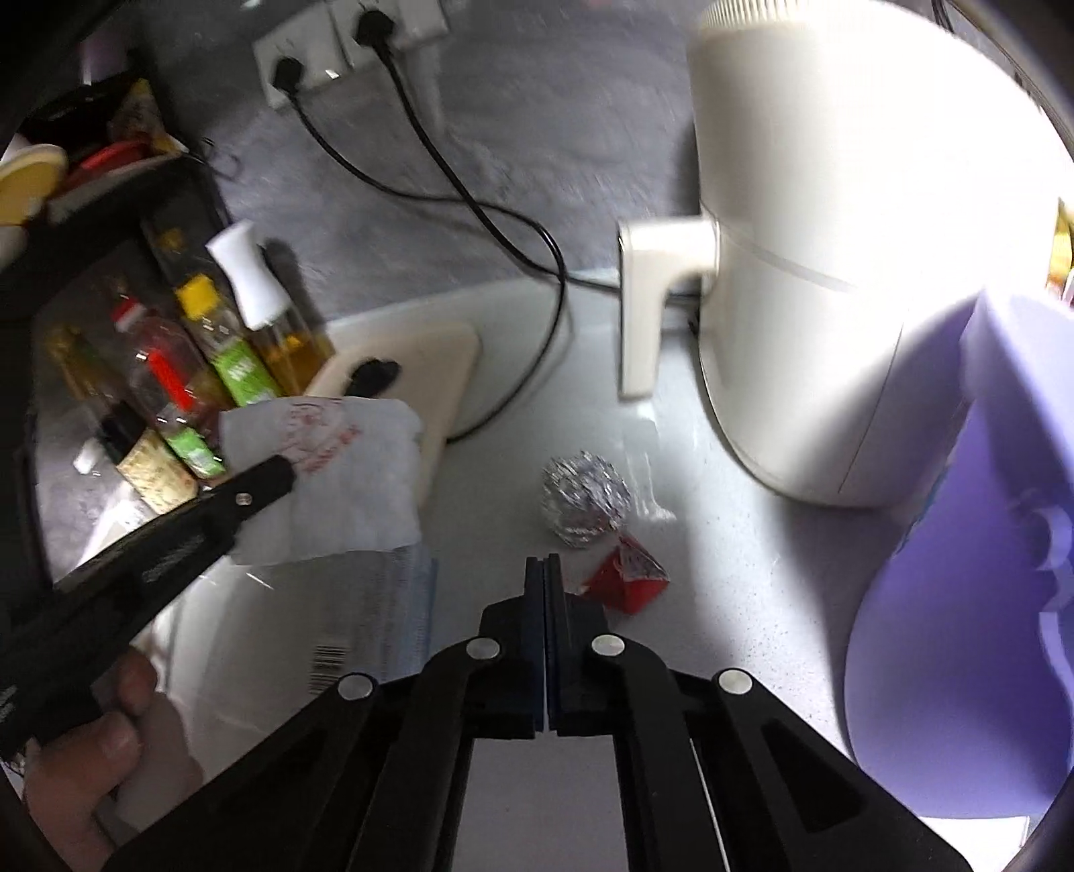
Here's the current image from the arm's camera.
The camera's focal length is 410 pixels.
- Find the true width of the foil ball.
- 4.6 cm
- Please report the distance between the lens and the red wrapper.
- 18.4 cm
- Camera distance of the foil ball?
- 20.5 cm
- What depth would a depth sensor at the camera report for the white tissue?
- 18.6 cm
